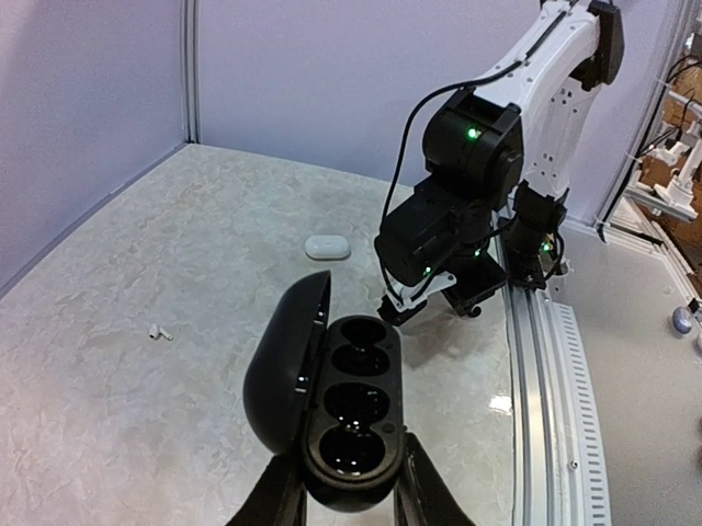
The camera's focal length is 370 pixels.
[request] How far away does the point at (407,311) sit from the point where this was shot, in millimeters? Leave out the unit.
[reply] 408
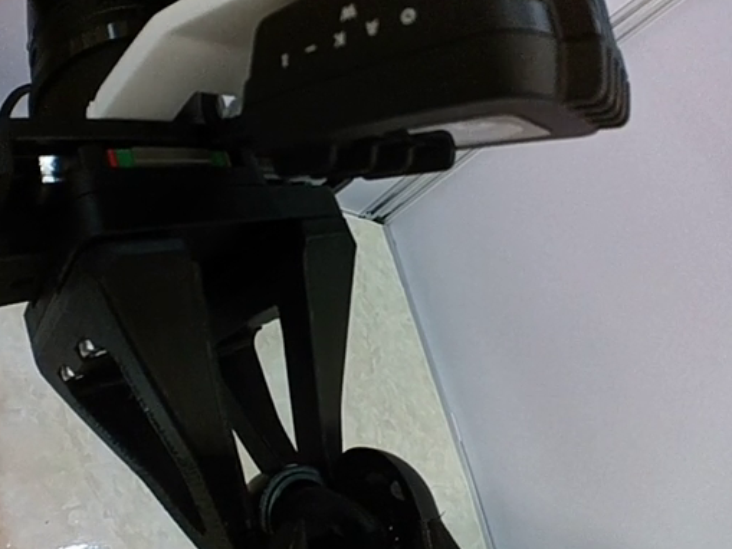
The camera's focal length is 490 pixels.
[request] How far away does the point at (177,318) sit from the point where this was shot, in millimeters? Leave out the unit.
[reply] 86
